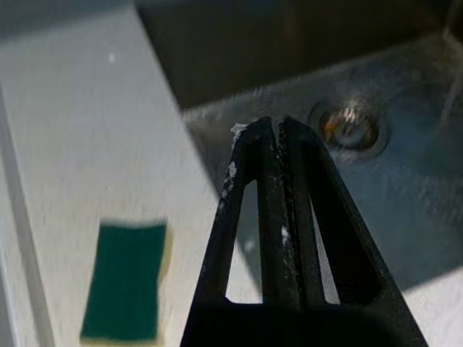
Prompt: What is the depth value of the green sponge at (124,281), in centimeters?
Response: I'd say 43.3 centimeters.

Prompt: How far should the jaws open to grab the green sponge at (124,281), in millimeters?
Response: Something like 55 millimeters.

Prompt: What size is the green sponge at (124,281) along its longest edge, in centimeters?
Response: It's about 10.3 centimeters long.

